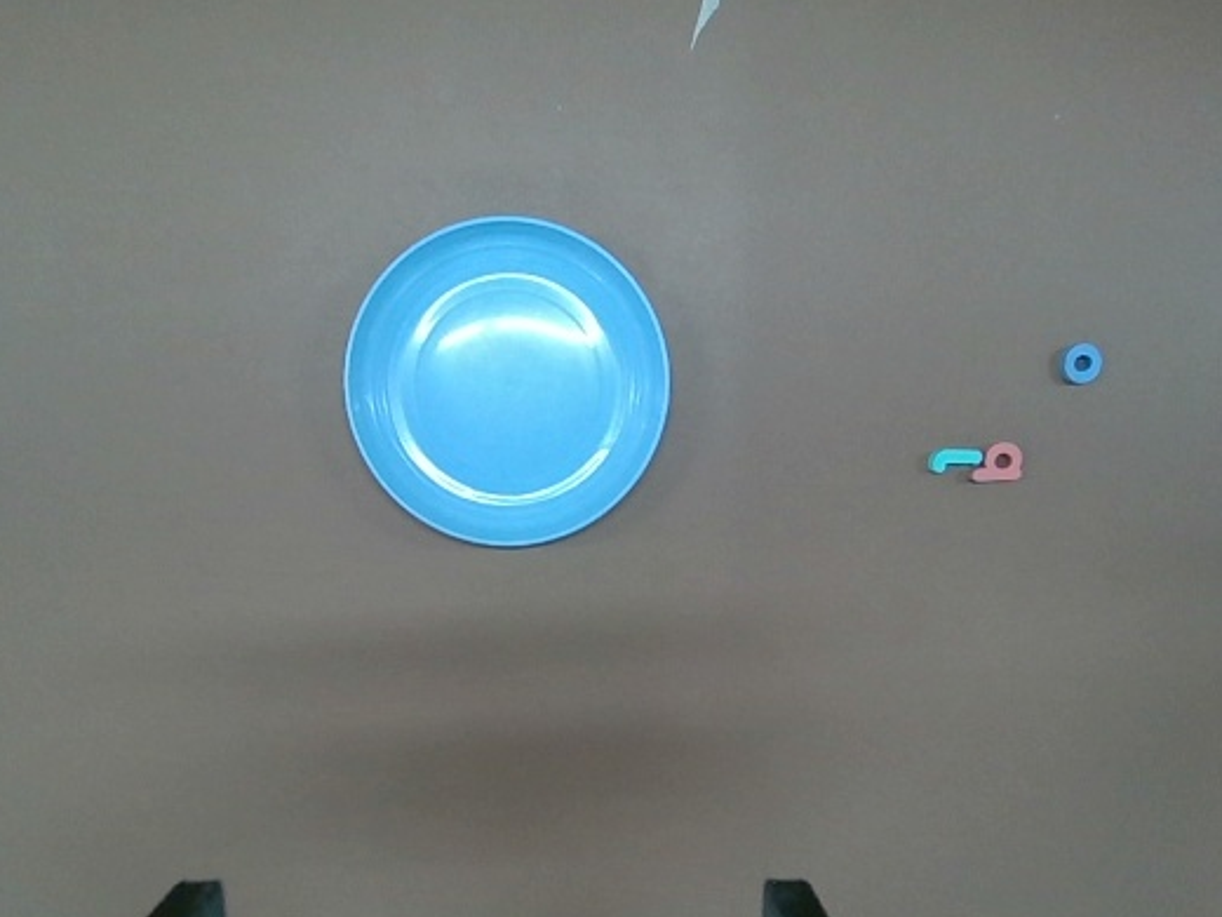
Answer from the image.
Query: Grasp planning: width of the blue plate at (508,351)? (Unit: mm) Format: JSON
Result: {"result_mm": 197}
